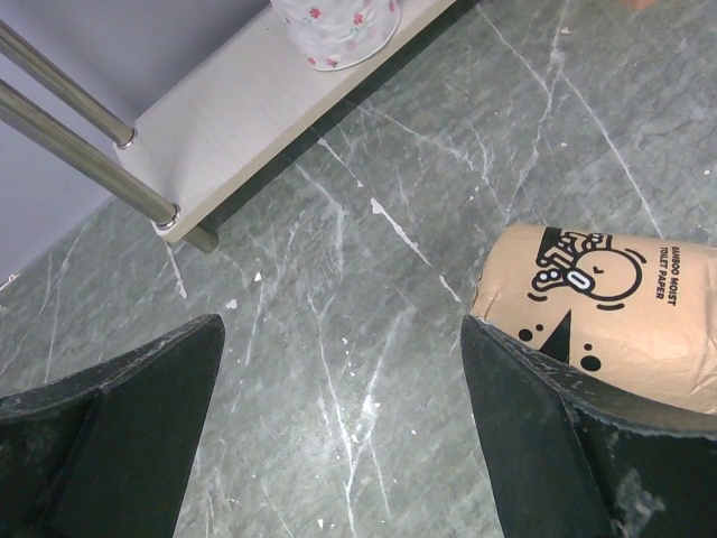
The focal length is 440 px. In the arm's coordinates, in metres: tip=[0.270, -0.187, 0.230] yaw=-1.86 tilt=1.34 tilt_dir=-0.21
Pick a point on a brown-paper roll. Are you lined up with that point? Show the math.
Brown-paper roll: at (621, 307)
Going straight down, the gripper lands at: (454, 417)
Error right in the image: about 0.107 m
Error up in the image: about 0.038 m
Image right, in the arm's axes = (cos(yaw), sin(yaw)) = (cos(-1.86), sin(-1.86)) = (-0.285, -0.958)
Image up, in the arm's axes = (-sin(yaw), cos(yaw)) = (0.958, -0.285)
Move = error right * image right + error up * image up = 0.107 * (-0.285, -0.958) + 0.038 * (0.958, -0.285) = (0.006, -0.113) m
New position = tip + move = (0.270, -0.187) + (0.006, -0.113) = (0.276, -0.300) m
Distance to move = sqrt(0.006^2 + (-0.113)^2) = 0.113 m
Lined up (within 0.02 m)? 0.113 >= 0.02, so no
